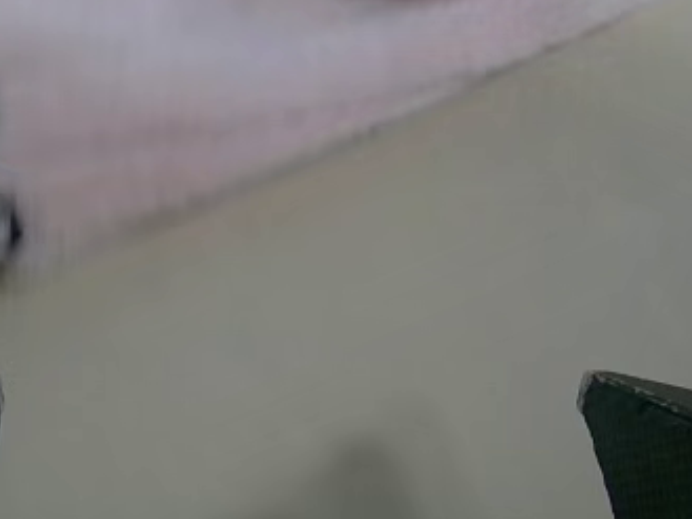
Query: Give the depth of the point at (x=375, y=160) relative to the camera. Answer in a sentence.
Result: The point at (x=375, y=160) sits 16.4 cm from the camera.
Query: Is the point at (x=352, y=366) out past 30 cm from the camera? Return a boolean.
Result: false
Query: For the log: distance between the point at (x=356, y=150) and the point at (x=297, y=43)? Answer in a sentence.
Result: From the point at (x=356, y=150) to the point at (x=297, y=43) it is 2.6 cm.
